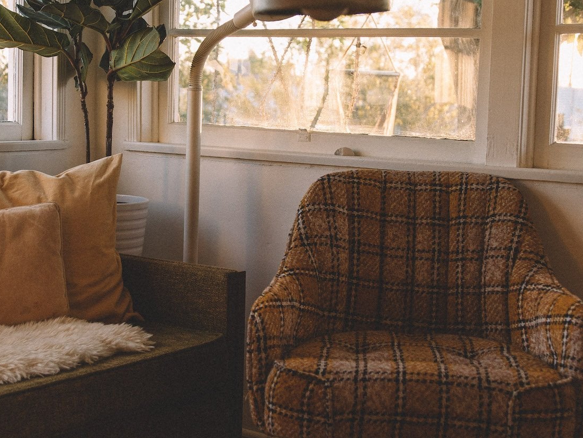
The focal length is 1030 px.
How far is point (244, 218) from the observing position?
3367 millimetres

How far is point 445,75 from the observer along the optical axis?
10.2 feet

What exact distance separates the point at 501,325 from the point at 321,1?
5.27ft

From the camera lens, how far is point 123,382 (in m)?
2.45

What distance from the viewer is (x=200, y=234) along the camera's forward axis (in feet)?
11.4

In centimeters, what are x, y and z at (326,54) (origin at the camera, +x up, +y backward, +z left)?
(52, -328, -11)

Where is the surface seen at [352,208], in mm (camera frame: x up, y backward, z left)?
(30, -2865, -165)

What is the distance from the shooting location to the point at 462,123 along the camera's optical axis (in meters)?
3.10

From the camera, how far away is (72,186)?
2.90 meters

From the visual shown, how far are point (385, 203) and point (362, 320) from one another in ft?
1.07

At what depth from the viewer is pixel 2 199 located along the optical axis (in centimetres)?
283

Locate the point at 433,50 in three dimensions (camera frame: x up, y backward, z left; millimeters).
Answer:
(502, -3125, -420)

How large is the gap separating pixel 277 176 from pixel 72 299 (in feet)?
2.68

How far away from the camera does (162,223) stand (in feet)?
11.6

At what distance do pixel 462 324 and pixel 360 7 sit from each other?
63.2 inches

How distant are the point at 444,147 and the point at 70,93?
1343 mm

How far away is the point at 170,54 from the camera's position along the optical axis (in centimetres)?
361

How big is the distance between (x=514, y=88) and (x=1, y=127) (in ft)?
5.53
